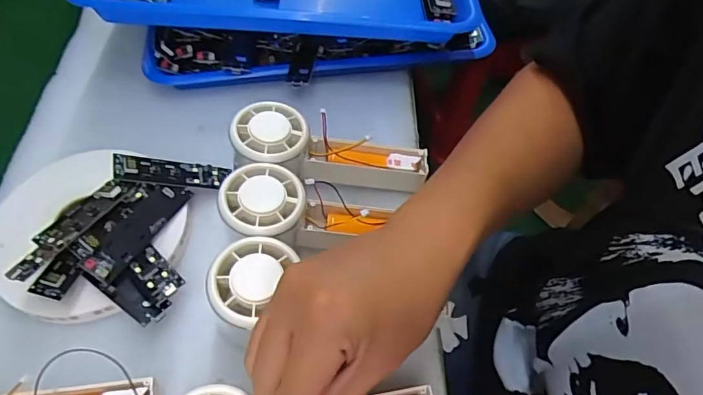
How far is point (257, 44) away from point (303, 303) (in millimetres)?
288

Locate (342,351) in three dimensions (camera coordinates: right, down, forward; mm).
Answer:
(-4, 67, 211)

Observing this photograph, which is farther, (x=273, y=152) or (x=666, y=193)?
(x=273, y=152)

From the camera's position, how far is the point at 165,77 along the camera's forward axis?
1.409ft

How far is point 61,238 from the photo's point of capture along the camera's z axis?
1.033 feet

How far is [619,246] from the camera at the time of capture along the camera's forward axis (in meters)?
0.28

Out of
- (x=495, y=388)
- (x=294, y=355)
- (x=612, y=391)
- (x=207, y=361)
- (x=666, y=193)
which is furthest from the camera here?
(x=495, y=388)

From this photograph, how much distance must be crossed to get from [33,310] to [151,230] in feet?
0.29

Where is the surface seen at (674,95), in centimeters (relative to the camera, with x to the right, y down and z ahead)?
(16.3, -5.2, 24.4)

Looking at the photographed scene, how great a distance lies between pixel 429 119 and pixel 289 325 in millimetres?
1144

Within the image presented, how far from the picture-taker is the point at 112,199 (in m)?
0.34

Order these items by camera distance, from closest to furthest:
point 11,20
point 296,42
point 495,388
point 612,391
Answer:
point 612,391, point 296,42, point 495,388, point 11,20

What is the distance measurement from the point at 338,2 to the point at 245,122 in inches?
6.66

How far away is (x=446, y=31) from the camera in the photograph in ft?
1.30

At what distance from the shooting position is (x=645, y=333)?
26.2 centimetres

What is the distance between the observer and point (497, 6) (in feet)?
3.01

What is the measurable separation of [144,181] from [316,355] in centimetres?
21.7

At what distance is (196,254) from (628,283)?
28.5cm

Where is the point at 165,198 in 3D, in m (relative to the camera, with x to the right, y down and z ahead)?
(-0.140, 0.001, 0.362)

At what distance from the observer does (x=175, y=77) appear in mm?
428

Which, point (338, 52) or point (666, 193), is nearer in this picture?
point (666, 193)

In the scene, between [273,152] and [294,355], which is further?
[273,152]

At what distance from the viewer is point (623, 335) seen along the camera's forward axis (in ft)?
0.90
